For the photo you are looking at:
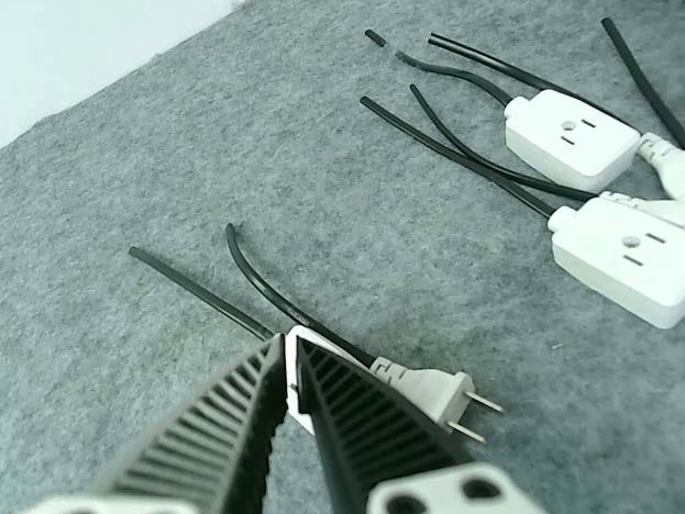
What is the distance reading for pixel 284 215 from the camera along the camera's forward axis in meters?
0.263

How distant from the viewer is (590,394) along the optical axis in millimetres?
173

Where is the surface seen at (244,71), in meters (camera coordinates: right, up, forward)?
(-0.069, 0.130, 0.349)

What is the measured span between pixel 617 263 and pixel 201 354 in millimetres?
178

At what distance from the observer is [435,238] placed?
0.226 metres

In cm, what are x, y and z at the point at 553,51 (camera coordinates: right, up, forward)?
(11.2, 10.9, 26.4)

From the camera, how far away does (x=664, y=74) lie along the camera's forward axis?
23.4 cm

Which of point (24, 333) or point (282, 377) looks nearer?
point (282, 377)

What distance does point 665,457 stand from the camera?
6.18 inches

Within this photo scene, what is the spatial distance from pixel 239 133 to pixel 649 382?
0.253m

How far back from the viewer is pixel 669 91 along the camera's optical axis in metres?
0.229

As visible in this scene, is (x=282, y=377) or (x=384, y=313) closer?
(x=282, y=377)

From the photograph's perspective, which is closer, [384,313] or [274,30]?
[384,313]

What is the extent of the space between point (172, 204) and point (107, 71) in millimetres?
177

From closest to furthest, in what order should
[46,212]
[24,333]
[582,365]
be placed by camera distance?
[582,365]
[24,333]
[46,212]

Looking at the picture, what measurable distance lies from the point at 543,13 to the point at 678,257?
17.9 cm

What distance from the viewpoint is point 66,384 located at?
24.9 centimetres

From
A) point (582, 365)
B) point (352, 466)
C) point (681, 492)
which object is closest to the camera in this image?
point (352, 466)

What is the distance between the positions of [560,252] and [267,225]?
14.3cm

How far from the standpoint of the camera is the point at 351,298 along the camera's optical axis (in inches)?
8.78

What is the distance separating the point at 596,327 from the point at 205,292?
175 millimetres

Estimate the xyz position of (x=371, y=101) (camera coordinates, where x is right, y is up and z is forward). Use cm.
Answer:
(1.6, 8.9, 28.3)

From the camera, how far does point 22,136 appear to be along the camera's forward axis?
400mm
